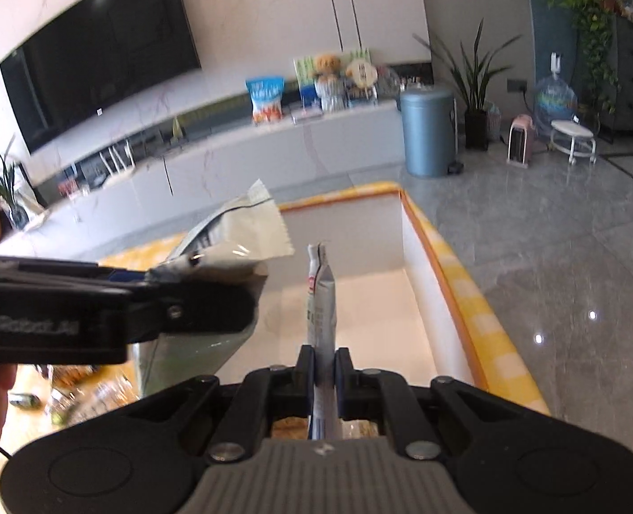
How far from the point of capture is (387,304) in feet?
1.214

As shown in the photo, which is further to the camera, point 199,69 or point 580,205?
point 199,69

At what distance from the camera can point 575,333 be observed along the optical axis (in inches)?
26.42

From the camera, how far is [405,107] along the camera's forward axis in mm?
1308

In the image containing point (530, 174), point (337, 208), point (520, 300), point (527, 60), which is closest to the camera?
point (337, 208)

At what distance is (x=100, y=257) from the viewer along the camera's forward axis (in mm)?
1543

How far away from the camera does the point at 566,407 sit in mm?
542

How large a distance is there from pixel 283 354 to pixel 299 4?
1.639 metres

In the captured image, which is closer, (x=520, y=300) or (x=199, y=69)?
(x=520, y=300)

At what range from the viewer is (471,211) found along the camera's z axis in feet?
3.869

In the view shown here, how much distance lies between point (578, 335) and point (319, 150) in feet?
4.242

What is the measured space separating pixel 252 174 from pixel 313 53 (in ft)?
2.264

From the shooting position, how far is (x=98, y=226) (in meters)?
1.568

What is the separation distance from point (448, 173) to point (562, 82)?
1053 millimetres

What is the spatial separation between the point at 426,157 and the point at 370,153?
283mm

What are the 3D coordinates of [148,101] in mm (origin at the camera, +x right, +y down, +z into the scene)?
(-887, -830, 1474)

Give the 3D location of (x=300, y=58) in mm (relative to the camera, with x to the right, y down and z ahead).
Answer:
(-83, -992, 1466)

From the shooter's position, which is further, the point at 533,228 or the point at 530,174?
the point at 530,174

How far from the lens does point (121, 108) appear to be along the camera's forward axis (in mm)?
1462

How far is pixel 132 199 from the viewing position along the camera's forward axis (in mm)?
1519

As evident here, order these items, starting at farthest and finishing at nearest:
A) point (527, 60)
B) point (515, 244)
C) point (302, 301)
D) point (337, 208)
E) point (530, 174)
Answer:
1. point (527, 60)
2. point (530, 174)
3. point (515, 244)
4. point (302, 301)
5. point (337, 208)

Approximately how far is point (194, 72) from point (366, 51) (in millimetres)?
871

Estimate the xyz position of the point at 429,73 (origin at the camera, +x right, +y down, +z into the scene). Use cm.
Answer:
(59.9, -100.2, 155.1)
